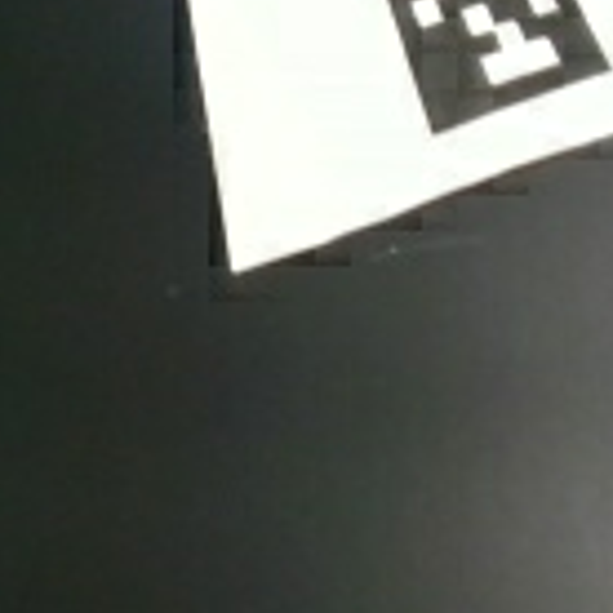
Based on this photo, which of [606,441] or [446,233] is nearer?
[606,441]

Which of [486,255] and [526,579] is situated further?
[486,255]

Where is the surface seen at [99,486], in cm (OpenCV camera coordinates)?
(-4.1, 2.0, 13.6)

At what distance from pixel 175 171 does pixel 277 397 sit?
0.05 m

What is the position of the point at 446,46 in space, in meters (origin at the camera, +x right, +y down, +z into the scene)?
(0.036, -0.038, 0.185)

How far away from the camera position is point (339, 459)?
0.14m

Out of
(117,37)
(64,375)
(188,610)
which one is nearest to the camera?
(188,610)

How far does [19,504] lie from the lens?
0.443 ft

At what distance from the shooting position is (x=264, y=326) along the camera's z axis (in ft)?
0.49

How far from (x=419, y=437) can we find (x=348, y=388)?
1.5 centimetres

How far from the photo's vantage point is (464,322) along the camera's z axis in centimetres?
15.0

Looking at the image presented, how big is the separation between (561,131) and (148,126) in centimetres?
10.1

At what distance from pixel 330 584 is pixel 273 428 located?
2.3cm

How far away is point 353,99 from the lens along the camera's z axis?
0.18m

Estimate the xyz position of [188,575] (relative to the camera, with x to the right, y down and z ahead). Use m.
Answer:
(-0.022, 0.028, 0.129)

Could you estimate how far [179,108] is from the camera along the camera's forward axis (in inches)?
7.02

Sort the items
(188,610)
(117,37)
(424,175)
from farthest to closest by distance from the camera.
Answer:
(117,37) > (424,175) > (188,610)

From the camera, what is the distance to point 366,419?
141 mm

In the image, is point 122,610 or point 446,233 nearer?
point 122,610

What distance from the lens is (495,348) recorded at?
0.485 ft

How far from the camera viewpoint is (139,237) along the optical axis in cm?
16.2

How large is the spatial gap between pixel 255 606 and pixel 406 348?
4.5 cm

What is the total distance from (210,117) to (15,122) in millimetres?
50
